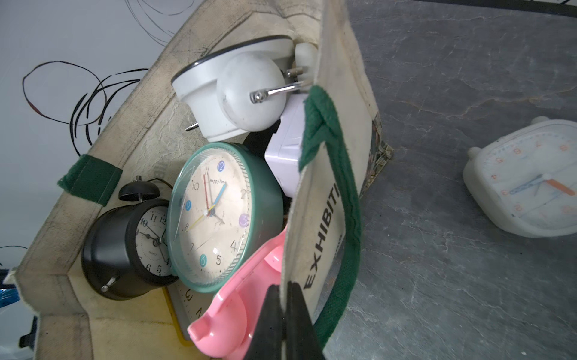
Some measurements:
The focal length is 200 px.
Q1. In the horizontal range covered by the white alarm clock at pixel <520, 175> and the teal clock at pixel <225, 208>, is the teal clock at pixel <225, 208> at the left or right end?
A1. left

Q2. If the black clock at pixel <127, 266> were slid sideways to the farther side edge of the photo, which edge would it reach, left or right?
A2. right

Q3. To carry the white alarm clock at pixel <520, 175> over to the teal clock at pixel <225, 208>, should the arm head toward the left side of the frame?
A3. yes

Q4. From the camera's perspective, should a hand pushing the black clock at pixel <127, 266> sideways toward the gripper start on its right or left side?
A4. left

